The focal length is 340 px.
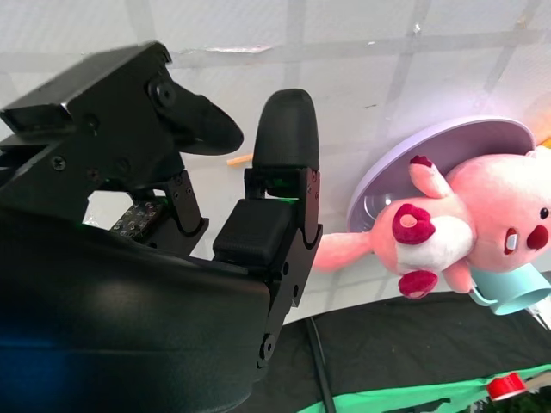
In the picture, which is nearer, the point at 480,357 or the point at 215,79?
the point at 215,79

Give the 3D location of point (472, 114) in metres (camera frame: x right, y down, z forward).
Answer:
(0.181, -0.089, 0.313)

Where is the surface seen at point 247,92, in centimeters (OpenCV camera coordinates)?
(-2.2, -8.3, 24.1)

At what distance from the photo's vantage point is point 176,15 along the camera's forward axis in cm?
19.3

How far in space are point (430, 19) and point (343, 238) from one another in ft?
0.675

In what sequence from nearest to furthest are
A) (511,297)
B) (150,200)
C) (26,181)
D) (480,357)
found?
(26,181), (150,200), (511,297), (480,357)

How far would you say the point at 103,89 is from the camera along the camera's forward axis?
0.224 feet

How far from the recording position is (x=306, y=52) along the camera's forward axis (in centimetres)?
22.9

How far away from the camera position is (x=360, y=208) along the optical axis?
14.17 inches

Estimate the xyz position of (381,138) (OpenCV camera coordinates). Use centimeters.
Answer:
(9.5, -6.4, 30.9)

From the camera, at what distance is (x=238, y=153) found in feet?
0.918

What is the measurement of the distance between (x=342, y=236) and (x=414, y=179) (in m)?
0.091

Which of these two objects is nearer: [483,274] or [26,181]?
[26,181]

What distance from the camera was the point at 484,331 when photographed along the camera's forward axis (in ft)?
3.395

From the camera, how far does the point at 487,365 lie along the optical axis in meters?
0.964

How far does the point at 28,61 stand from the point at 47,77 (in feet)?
0.038

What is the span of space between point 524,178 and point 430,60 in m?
0.129

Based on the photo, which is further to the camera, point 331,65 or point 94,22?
point 331,65

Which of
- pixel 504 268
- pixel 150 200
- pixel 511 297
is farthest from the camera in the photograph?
pixel 511 297

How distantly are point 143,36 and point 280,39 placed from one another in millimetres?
84

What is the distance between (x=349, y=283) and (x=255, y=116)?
0.346m

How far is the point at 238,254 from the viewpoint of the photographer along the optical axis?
10.6cm

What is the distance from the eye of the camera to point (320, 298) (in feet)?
1.747
